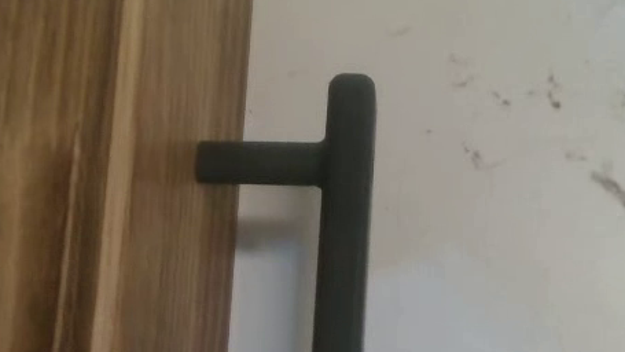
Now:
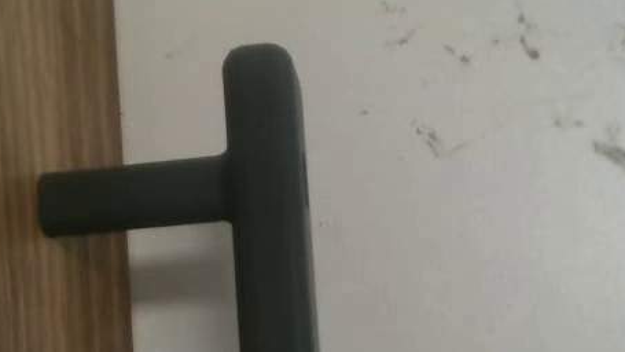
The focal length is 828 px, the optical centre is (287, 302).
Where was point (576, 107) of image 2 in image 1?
[582, 147]
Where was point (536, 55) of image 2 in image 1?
[558, 106]
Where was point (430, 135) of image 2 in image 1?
[475, 153]
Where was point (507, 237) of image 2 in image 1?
[521, 233]
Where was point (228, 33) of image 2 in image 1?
[335, 63]
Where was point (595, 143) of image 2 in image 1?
[593, 174]
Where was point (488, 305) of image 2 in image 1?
[501, 281]
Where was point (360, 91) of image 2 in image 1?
[427, 116]
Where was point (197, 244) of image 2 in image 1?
[292, 212]
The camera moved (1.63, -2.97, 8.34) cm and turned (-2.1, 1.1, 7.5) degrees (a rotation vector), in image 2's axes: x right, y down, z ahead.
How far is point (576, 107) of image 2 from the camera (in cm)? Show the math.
Same point in image 1: (582, 147)
Lens distortion: small
With the camera's turn undone = (582, 147) rotated by (2.1, -1.1, -7.5) degrees = (542, 80)
Shift in x = 542 − 576 = -34 px
Pixels from centre = 542 − 287 = 255 px
Depth = (focal length × move right − pixels from centre × move ahead) / shift = (828 × 1.63 − 255 × 8.34) / (-34) = (1349.64 − 2126.7) / (-34) = -777.06 / (-34) = 22.9 cm
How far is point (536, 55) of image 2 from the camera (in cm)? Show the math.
Same point in image 1: (558, 106)
Lens distortion: small
With the camera's turn undone = (558, 106) rotated by (2.1, -1.1, -7.5) degrees = (513, 42)
Shift in x = 513 − 536 = -23 px
Pixels from centre = 513 − 287 = 226 px
Depth = (focal length × move right − pixels from centre × move ahead) / shift = (828 × 1.63 − 226 × 8.34) / (-23) = (1349.64 − 1884.84) / (-23) = -535.2 / (-23) = 23.3 cm
